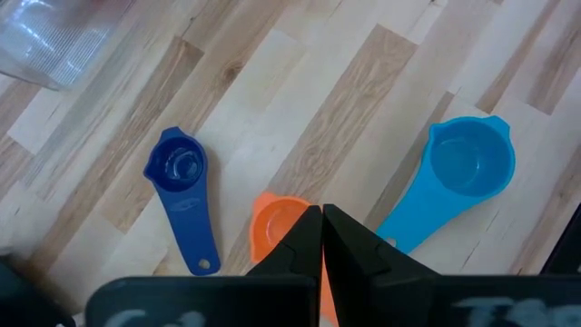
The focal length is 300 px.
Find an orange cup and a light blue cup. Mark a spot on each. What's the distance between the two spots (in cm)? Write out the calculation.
Orange cup: pixel (277, 210), depth: about 24.8 cm
Light blue cup: pixel (467, 168), depth: about 25.7 cm
Gap across the image: about 17.0 cm
Depth gap = 25.7 - 24.8 = 0.9 cm
Distance = sqrt(gap across the image^2 + depth gap^2) = sqrt(17.0^2 + 0.9^2) = 17.0 cm
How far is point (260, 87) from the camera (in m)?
0.292
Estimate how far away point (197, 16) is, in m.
0.309
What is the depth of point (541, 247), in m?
0.249
